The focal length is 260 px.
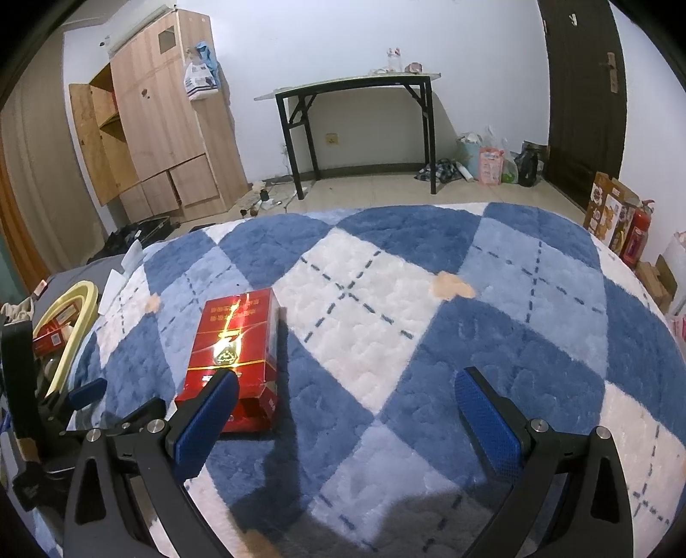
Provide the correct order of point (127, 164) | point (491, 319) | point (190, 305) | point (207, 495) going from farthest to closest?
point (127, 164)
point (190, 305)
point (491, 319)
point (207, 495)

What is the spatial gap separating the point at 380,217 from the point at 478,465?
0.26m

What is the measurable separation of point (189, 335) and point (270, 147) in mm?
2105

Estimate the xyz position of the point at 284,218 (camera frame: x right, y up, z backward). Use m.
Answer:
(-0.071, 0.098, -0.342)

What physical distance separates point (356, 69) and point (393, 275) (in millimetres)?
1951

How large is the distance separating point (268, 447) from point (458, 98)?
2.16 metres

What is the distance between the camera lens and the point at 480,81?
4.183 ft

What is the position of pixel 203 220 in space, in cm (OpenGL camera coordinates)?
(-102.8, 54.8, -181.9)

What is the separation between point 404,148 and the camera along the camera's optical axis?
70.85 inches

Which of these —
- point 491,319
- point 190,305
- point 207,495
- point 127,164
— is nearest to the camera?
point 207,495

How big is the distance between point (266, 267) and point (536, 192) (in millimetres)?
2021

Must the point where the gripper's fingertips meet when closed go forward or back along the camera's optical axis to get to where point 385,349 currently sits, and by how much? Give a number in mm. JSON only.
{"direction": "forward", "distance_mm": 54}

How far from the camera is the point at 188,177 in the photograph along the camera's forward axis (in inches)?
65.32

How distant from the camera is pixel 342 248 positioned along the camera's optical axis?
0.27 meters

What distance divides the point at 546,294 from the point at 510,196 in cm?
171.6

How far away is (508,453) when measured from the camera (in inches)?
2.35

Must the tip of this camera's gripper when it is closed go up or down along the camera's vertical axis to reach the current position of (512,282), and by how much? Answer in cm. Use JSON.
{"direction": "up", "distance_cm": 4.5}

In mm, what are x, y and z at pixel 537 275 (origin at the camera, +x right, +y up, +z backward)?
(175, 15, -189)

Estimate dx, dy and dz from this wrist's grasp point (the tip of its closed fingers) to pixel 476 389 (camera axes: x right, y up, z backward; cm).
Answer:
(5.2, -0.1, 3.9)

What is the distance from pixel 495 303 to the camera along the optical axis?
18.3cm

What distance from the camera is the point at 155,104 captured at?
1264 mm

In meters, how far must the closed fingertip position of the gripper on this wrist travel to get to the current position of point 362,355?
0.06

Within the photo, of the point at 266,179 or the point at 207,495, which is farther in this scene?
the point at 266,179

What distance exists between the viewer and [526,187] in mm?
1516

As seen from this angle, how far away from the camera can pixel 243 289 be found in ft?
0.86

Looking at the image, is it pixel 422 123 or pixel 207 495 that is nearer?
pixel 207 495

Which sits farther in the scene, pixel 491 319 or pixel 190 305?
pixel 190 305
